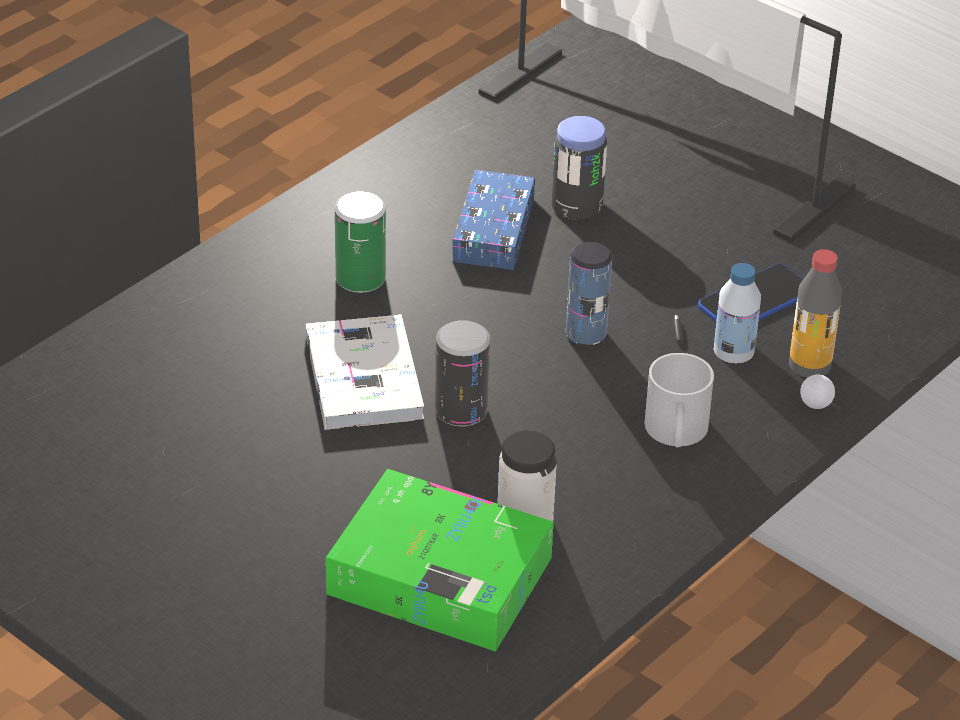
The box at <440, 559> — depth? about 9.5 ft
How far is the can at <588, 293> located from the ball at <817, 391>? about 1.0 ft
Along the viewing direction, how far away is the can at <588, 293>? about 10.6 ft
What distance separates the spot at pixel <33, 590> from the book at <364, 372>? about 1.7 ft
